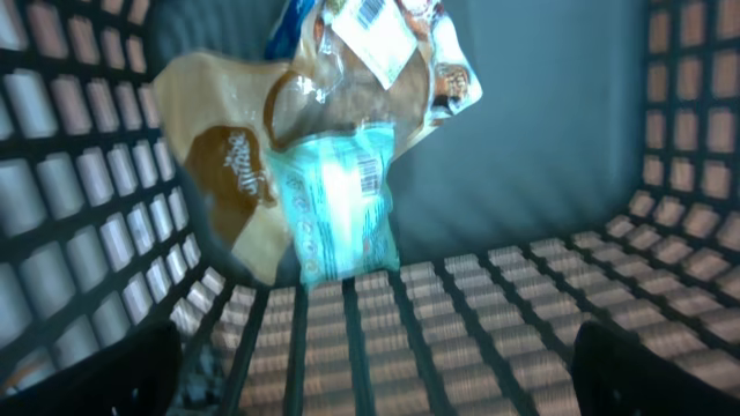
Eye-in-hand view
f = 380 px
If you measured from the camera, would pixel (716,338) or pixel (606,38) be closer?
pixel (716,338)
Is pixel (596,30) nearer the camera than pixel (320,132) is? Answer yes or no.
no
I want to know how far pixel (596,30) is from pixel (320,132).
9.0 inches
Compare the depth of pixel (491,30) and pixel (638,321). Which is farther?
pixel (491,30)
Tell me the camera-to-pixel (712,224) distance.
9.7 inches
